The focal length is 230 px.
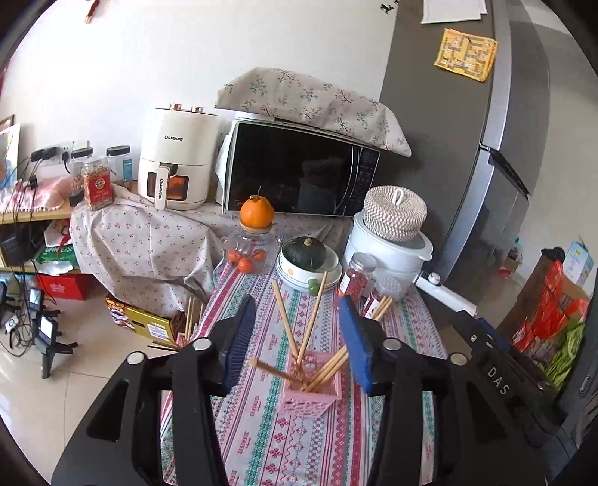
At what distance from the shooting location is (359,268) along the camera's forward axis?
0.478 metres

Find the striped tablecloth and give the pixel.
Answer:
(307, 445)

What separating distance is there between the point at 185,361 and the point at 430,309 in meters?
0.857

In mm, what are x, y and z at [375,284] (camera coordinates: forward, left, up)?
(491, -170, -90)

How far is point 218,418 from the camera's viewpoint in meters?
0.264

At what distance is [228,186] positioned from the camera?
0.577 metres

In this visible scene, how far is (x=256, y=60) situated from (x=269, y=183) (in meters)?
0.536

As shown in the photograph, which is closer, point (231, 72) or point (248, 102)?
point (248, 102)

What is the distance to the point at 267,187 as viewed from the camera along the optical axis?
0.620 metres

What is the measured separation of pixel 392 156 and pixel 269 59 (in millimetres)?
632

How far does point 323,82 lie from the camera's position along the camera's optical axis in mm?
494

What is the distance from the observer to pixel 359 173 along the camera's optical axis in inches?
27.12

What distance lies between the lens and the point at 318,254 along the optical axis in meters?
0.573

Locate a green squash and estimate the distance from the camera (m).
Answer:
[308,258], 0.559 m

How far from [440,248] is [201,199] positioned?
78.6 cm

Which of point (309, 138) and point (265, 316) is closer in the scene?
point (265, 316)

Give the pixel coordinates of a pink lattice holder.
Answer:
(312, 389)

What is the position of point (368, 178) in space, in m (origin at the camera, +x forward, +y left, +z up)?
(0.709, -0.227, 0.215)

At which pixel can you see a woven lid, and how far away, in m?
(392, 232), 0.497 m

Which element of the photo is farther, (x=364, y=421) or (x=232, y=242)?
(x=232, y=242)

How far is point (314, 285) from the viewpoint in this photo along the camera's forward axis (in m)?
0.509

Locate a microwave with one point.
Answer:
(299, 172)
